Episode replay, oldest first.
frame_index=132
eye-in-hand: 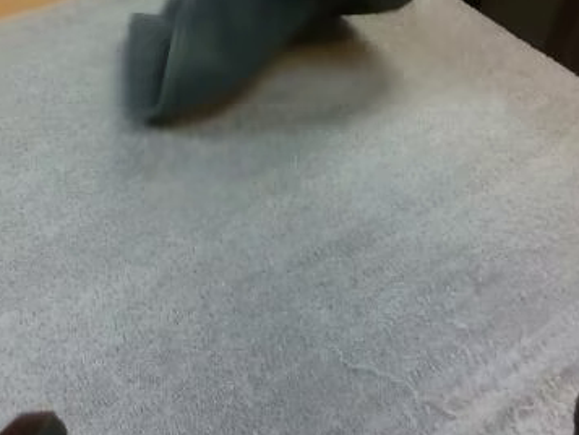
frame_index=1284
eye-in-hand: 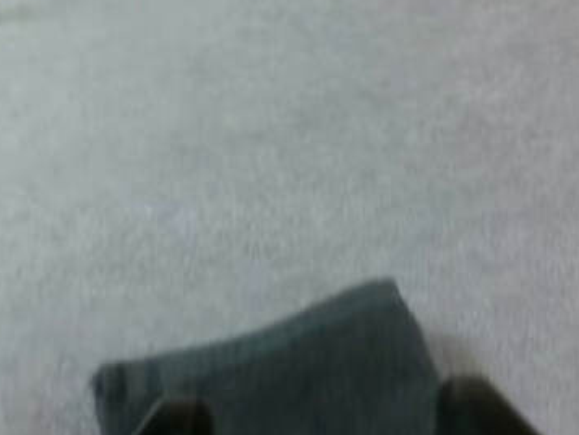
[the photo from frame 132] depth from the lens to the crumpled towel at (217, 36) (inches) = 26
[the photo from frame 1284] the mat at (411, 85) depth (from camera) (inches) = 21
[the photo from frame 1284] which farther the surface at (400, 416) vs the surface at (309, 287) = surface at (309, 287)
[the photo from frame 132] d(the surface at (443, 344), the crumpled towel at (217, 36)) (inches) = 11
